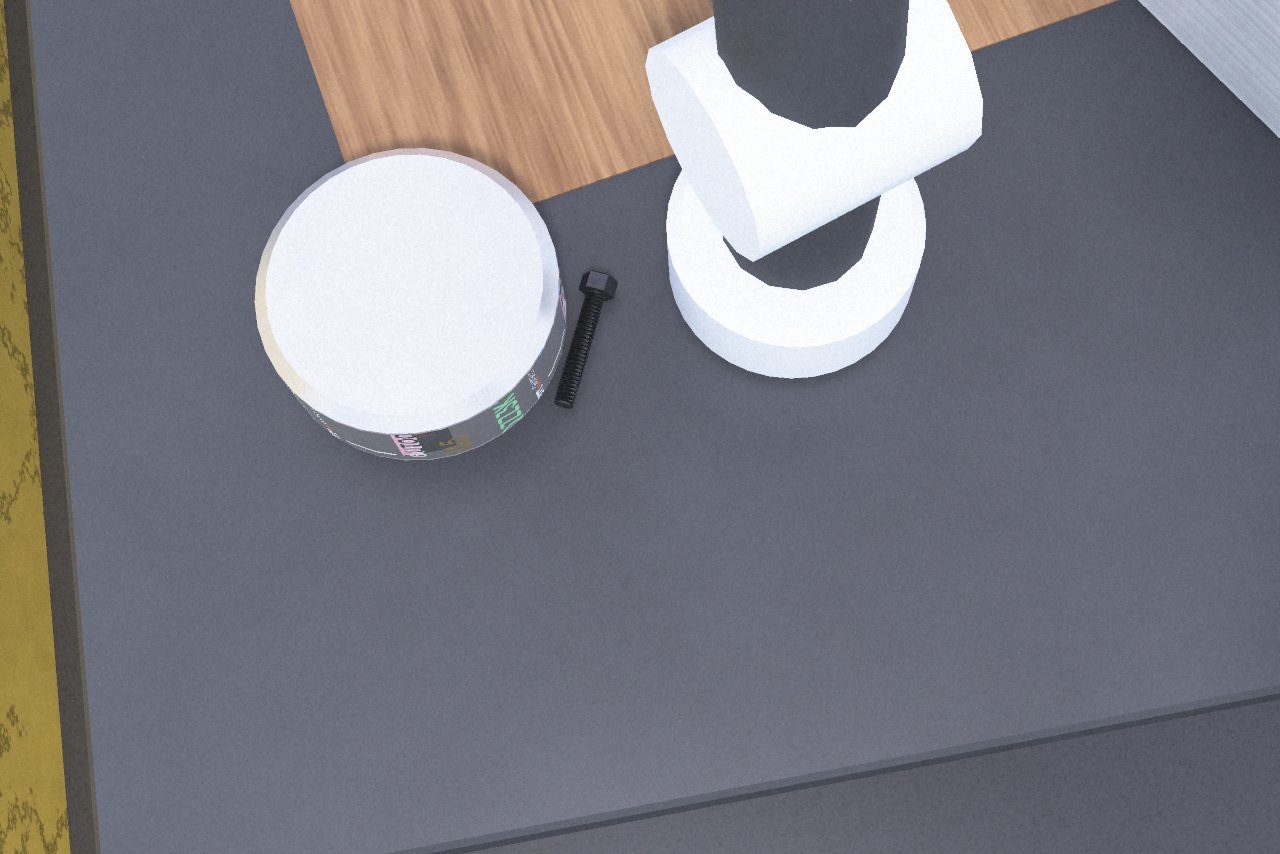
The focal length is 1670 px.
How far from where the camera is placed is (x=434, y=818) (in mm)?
453

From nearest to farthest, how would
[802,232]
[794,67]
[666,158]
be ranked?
[794,67], [802,232], [666,158]

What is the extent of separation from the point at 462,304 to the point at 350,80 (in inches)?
4.09

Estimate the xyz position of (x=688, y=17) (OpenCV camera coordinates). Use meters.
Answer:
(0.015, -0.127, 0.519)

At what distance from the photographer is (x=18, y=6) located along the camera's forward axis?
131.2 cm

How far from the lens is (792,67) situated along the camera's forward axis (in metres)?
0.349

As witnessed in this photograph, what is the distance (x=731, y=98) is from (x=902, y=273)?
10.8cm

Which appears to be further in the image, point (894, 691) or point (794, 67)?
point (894, 691)

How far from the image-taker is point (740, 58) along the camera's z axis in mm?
356

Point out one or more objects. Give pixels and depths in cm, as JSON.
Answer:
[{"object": "can", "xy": [412, 303], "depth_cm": 45.8}]

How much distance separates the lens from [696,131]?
384 mm

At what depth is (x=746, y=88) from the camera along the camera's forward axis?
0.365 meters

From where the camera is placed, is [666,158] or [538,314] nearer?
[538,314]

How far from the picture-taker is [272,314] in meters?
0.458

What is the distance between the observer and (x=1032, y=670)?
1.503ft

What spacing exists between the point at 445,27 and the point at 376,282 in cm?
10.6

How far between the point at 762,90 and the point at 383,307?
143 mm

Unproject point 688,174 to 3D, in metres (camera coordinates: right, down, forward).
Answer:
(0.012, -0.063, 0.415)
